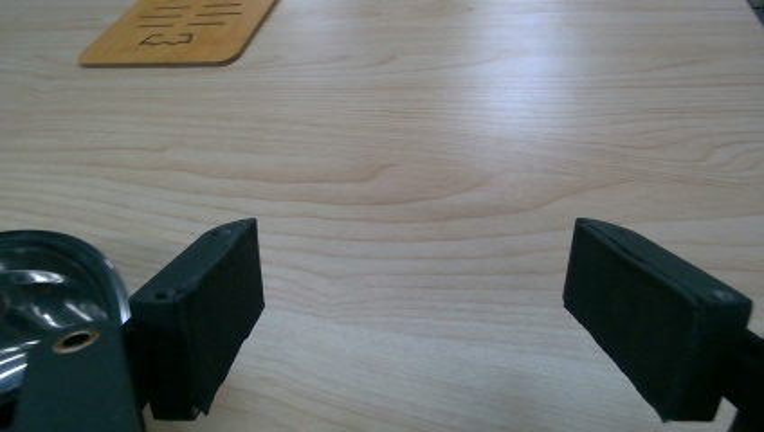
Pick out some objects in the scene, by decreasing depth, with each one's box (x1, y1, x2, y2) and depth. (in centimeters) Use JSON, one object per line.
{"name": "wooden board", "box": [79, 0, 276, 67], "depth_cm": 31.4}
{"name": "shiny metal bowl", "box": [0, 230, 130, 405], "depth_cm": 16.0}

